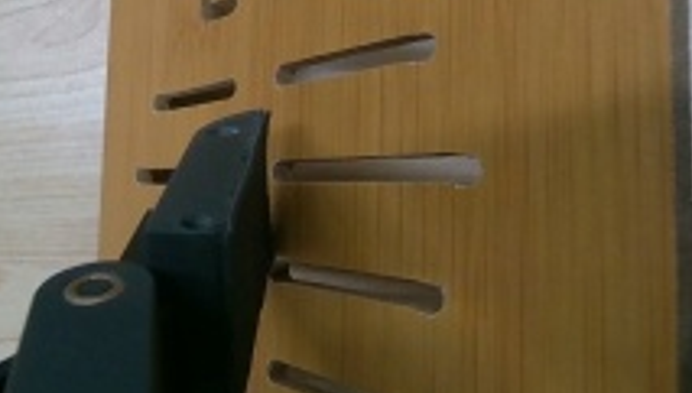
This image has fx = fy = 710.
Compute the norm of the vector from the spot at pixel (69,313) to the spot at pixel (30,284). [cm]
12.4 centimeters.

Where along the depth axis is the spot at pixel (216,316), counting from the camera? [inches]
3.1 inches.

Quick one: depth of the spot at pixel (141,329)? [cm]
6.5 centimeters.

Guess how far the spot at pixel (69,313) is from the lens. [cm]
6.7 centimeters.

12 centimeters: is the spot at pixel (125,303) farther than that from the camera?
Nope.

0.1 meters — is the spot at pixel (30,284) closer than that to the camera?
Nope.

